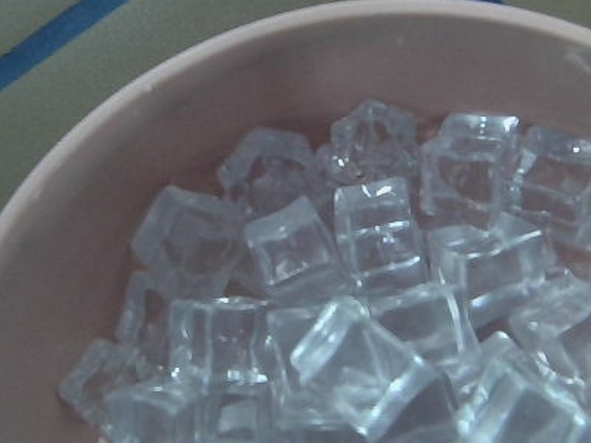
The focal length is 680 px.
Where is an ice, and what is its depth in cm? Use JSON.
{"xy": [186, 241], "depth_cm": 19.0}
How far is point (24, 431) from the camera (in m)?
0.171
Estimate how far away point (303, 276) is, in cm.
17.9
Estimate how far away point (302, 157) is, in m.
0.191
